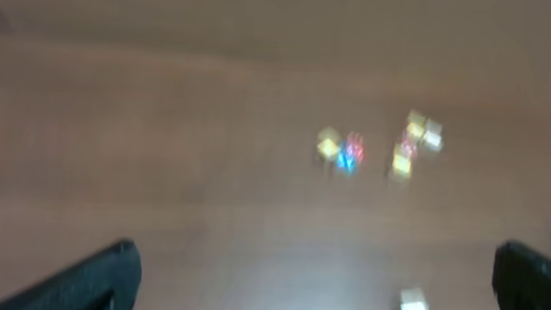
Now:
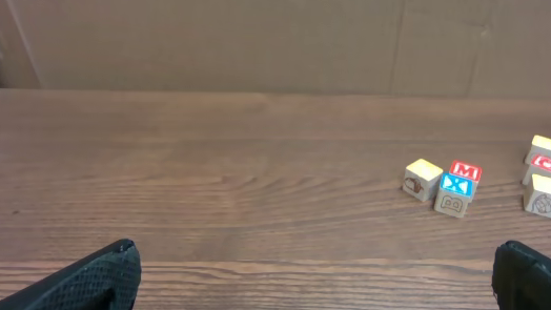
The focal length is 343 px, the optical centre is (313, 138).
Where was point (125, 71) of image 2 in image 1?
[95, 27]
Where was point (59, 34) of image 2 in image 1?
out of view
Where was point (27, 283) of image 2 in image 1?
[77, 218]
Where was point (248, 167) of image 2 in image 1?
[210, 135]
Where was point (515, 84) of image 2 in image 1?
[421, 66]
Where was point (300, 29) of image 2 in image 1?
[253, 10]
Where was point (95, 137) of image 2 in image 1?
[85, 99]
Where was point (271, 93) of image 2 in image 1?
[227, 56]
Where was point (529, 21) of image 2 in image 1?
[436, 22]
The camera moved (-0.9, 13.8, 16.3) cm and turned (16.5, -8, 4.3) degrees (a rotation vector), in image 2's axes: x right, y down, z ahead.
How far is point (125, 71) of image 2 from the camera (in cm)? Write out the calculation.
Match in image 1: (95, 27)
Lens distortion: small
With the camera's turn undone = (95, 27) rotated by (-16.5, 8, -4.3) degrees = (161, 146)
Disparity in y = 146 − 71 = 75 px
Pixels from centre = 146 − 138 = 8 px
Depth = (focal length × move down − pixels from centre × move ahead) / disparity = (343 × 13.8 − 8 × 16.3) / 75 = (4733.4 − 130.4) / 75 = 4603 / 75 = 61.4 cm
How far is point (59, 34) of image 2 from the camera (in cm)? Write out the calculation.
Match in image 1: out of view, so can't triangulate
Estimated depth ≈ 58.4 cm
